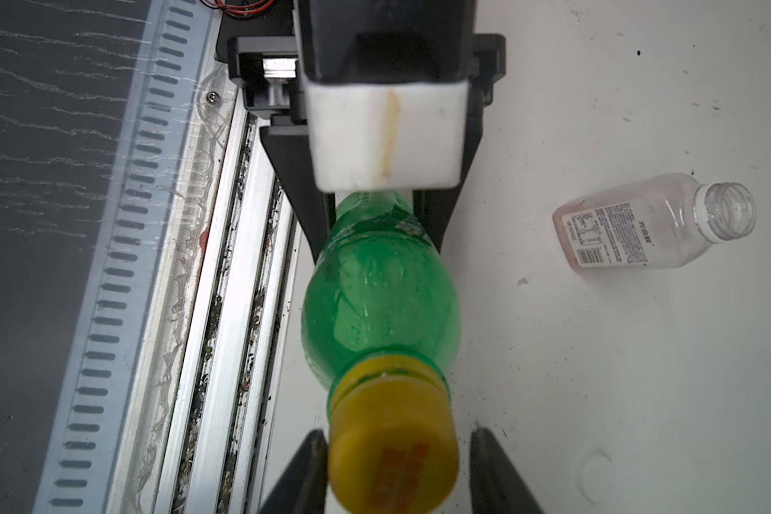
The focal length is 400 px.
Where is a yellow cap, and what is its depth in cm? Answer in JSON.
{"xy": [393, 443], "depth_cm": 8.3}
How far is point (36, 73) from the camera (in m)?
0.285
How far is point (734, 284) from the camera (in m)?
0.482
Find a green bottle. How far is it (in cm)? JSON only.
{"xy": [381, 300], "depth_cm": 12.2}
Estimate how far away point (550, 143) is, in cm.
42.1
